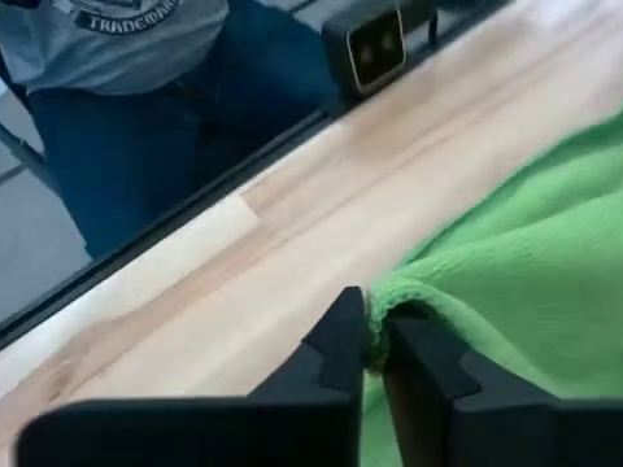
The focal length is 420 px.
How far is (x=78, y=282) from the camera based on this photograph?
0.250 m

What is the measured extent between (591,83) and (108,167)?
70.1 centimetres

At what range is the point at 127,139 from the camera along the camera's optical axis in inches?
28.85

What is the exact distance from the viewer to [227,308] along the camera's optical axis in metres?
0.210

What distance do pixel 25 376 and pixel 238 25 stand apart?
726mm

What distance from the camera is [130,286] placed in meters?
0.236

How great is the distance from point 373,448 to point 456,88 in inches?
8.56

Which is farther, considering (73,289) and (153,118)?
(153,118)

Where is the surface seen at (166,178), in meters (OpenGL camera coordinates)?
(-0.254, 0.097, -0.750)

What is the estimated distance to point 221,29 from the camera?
772mm

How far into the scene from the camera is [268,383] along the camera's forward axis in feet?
0.201

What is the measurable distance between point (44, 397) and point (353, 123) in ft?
0.741

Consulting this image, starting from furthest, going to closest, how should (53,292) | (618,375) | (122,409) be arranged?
(53,292), (618,375), (122,409)

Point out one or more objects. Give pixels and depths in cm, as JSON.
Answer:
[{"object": "person", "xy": [135, 78], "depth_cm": 72.2}]

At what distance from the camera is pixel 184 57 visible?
74.8 centimetres

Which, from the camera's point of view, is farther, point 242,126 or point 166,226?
point 242,126

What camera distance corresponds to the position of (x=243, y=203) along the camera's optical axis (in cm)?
25.2

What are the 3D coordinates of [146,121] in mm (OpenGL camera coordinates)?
(-290, 198, -749)
